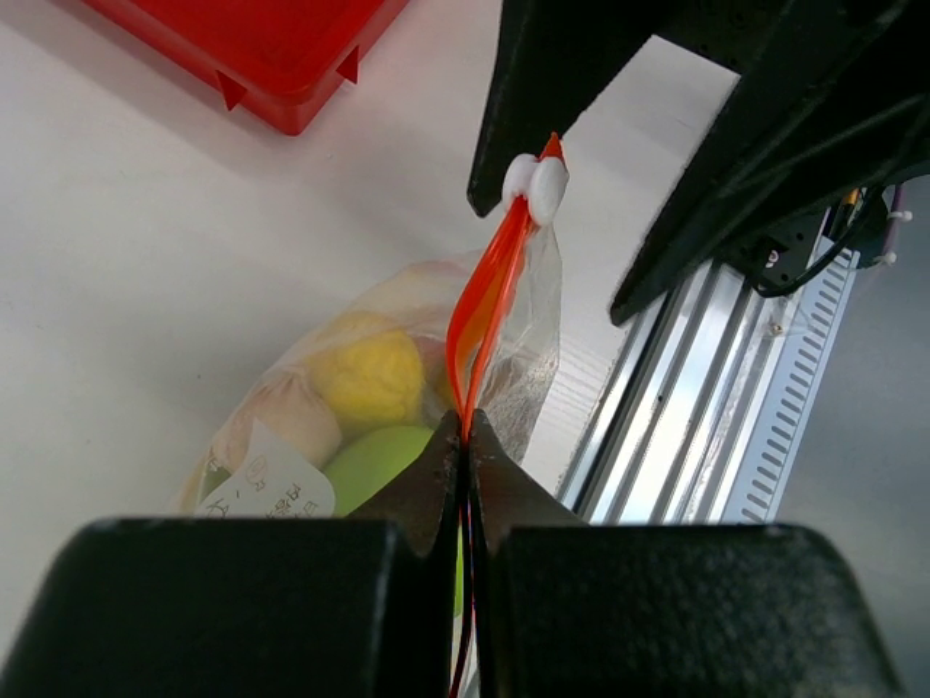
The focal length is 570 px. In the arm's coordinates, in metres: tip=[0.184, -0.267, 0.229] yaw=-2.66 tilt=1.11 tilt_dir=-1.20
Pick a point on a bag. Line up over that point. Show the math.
Bag: at (457, 333)
Spot straight below the gripper: (396, 456)
Offset right in the picture ≈ -0.004 m
Offset up in the picture ≈ 0.020 m
Picture right, in the arm's axes = (cos(yaw), sin(yaw)) = (cos(-2.66), sin(-2.66)) = (-0.886, -0.463)
Picture up, in the arm's axes = (-sin(yaw), cos(yaw)) = (0.463, -0.886)
Move = offset right × picture right + offset up × picture up = -0.004 × (-0.886, -0.463) + 0.020 × (0.463, -0.886) = (0.013, -0.016) m
Target = tip + move = (0.184, -0.267) + (0.013, -0.016) = (0.197, -0.283) m
Length of the move = √(0.013² + (-0.016)²) = 0.021 m
Already lined up (within 0.02 m)? 0.021 ≥ 0.02, so no
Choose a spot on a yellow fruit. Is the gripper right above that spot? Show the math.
Yellow fruit: at (366, 367)
Spot straight below the gripper: (396, 456)
Offset right in the picture ≈ -0.024 m
Offset up in the picture ≈ 0.032 m
Picture right, in the arm's axes = (cos(yaw), sin(yaw)) = (cos(-2.66), sin(-2.66)) = (-0.886, -0.463)
Picture up, in the arm's axes = (-sin(yaw), cos(yaw)) = (0.463, -0.886)
Move = offset right × picture right + offset up × picture up = -0.024 × (-0.886, -0.463) + 0.032 × (0.463, -0.886) = (0.036, -0.017) m
Target = tip + move = (0.184, -0.267) + (0.036, -0.017) = (0.220, -0.284) m
Length of the move = √(0.036² + (-0.017)²) = 0.040 m
Lined up (within 0.02 m)? 0.040 ≥ 0.02, so no
